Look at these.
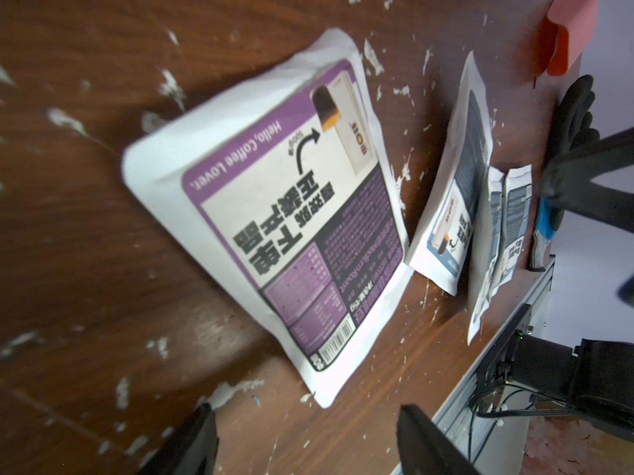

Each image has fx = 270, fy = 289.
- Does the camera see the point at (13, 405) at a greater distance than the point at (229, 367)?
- Nope
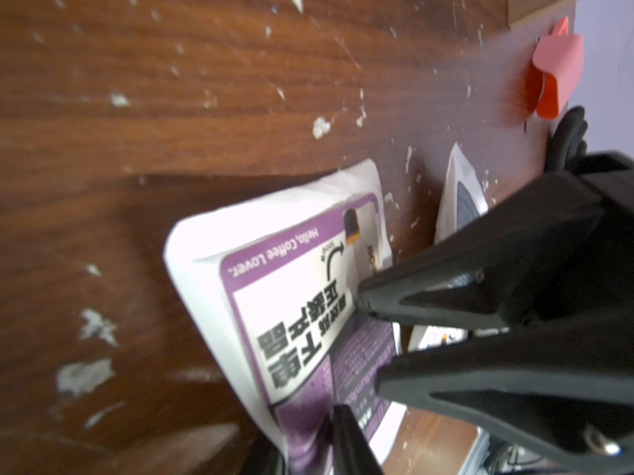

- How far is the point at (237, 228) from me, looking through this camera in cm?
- 7.2 cm
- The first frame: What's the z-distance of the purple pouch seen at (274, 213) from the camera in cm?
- 8.9 cm
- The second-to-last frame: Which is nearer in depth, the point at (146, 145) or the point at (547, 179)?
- The point at (146, 145)
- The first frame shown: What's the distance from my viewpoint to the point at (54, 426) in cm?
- 6.2 cm
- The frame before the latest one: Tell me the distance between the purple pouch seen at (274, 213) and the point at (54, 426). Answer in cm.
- 7.9 cm
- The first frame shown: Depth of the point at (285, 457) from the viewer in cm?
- 11.8 cm
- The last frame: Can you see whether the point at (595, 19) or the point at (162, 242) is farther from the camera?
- The point at (595, 19)
